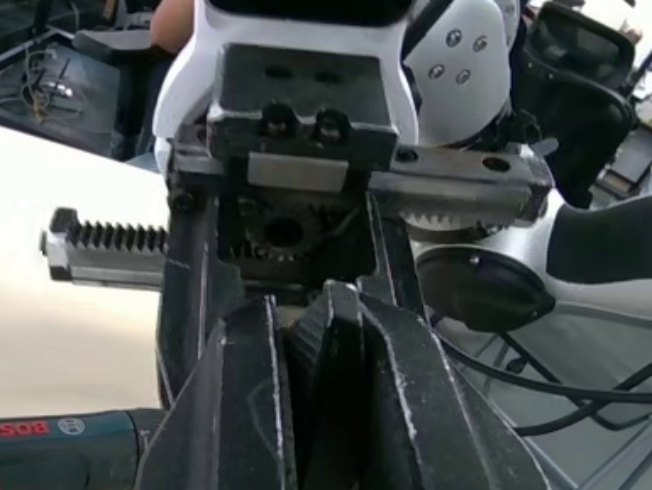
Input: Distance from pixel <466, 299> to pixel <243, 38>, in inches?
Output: roughly 8.8 inches
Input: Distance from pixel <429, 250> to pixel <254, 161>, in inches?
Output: roughly 8.4 inches
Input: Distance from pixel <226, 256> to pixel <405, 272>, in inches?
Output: roughly 1.4 inches
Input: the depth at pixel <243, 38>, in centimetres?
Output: About 13.6 centimetres from the camera.
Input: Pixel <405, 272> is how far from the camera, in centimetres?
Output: It's 12.7 centimetres away.
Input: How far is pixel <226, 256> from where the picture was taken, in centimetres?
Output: 13.3 centimetres from the camera.
